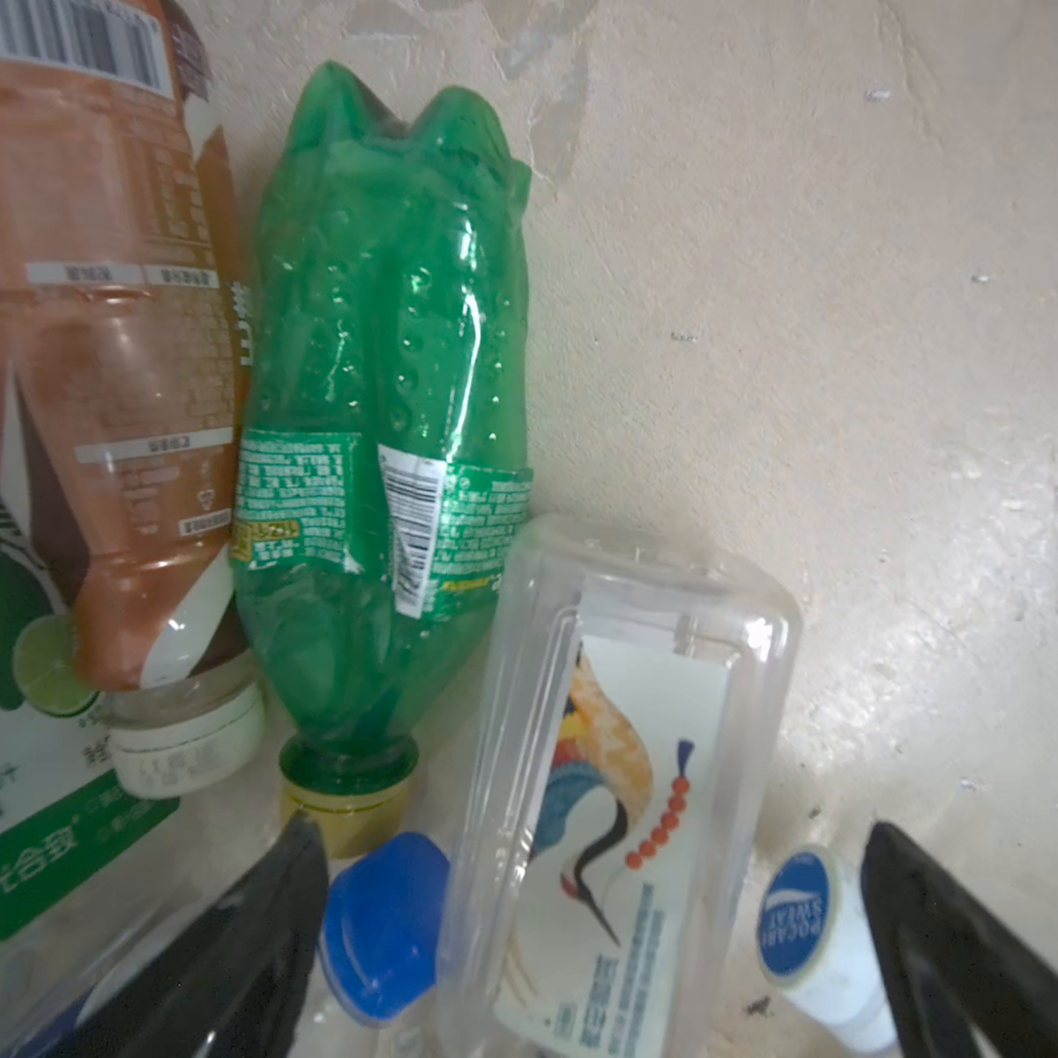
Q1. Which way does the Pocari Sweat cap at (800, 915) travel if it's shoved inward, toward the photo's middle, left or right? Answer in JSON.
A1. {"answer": "left"}

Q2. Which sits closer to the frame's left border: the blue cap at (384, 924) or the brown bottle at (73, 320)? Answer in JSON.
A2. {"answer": "the brown bottle"}

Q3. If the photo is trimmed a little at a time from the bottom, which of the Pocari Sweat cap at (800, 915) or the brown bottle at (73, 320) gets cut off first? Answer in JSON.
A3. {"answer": "the Pocari Sweat cap"}

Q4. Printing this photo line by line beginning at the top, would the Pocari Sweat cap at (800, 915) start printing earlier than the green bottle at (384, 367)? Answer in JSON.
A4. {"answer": "no"}

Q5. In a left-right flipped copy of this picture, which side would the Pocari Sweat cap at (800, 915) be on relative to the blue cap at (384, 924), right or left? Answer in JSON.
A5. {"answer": "left"}

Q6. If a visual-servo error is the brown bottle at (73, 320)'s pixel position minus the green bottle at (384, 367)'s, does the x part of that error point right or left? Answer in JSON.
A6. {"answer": "left"}

